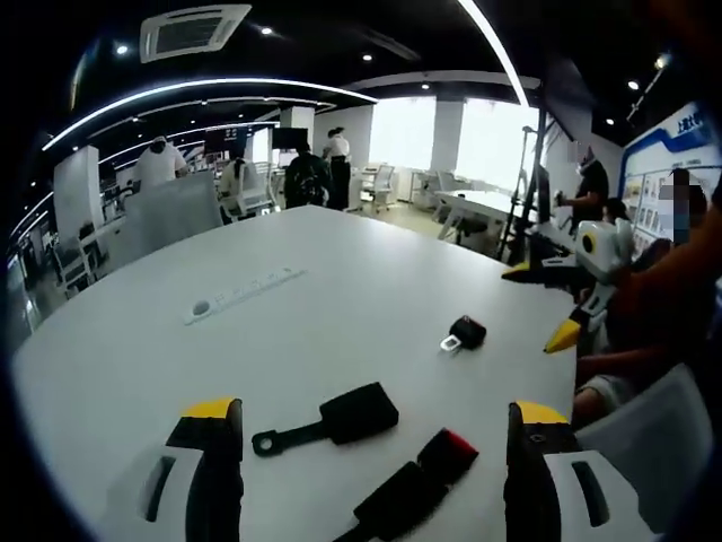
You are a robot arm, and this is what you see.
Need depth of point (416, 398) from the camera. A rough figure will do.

0.26 m

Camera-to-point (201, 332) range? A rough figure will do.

0.32 m

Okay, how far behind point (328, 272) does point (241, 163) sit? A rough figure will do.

1.41 m

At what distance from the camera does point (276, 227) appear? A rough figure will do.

0.78 m

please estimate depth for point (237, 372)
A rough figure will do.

0.27 m

